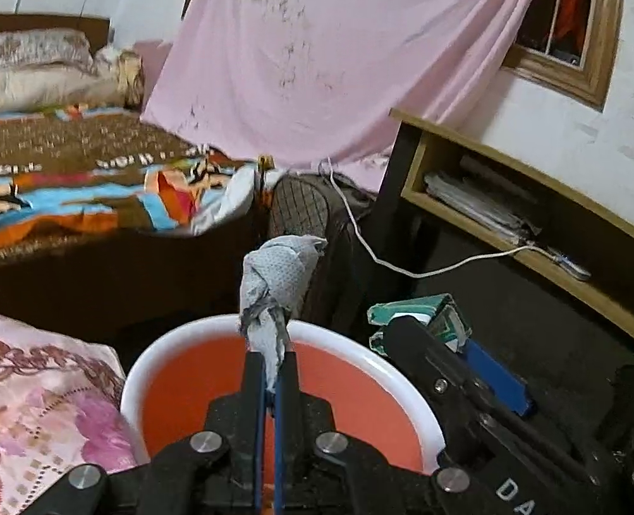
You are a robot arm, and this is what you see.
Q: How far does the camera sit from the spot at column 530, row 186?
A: about 682 millimeters
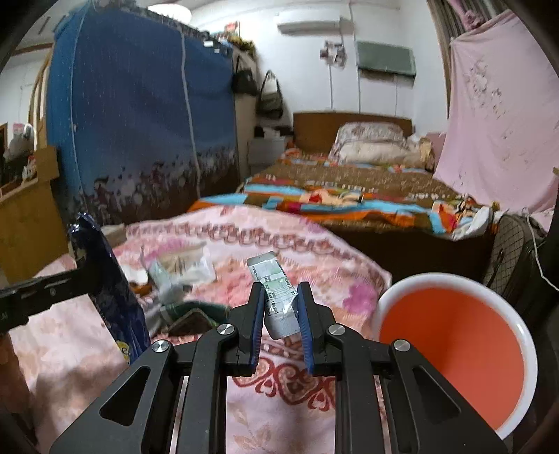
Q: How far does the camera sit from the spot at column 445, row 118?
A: about 1200 millimeters
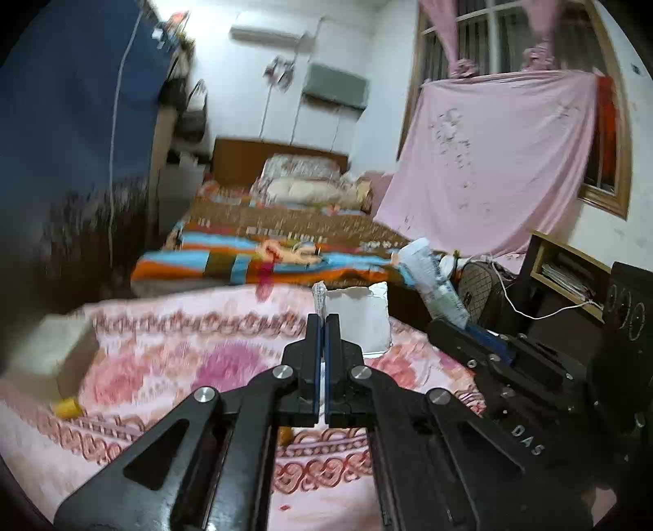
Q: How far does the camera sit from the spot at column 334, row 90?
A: about 2240 millimeters
